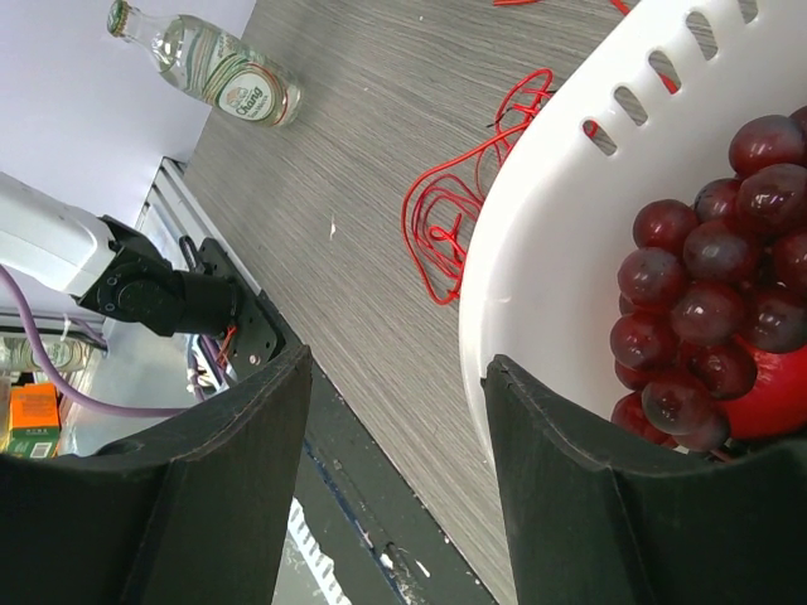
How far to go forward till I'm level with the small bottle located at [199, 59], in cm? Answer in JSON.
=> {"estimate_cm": 34.6}
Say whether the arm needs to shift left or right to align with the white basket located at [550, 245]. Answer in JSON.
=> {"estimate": "right"}
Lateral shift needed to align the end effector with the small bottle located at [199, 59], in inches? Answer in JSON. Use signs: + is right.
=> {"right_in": -6.9}
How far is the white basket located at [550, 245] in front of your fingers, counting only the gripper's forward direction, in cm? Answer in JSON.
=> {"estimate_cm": 3.5}
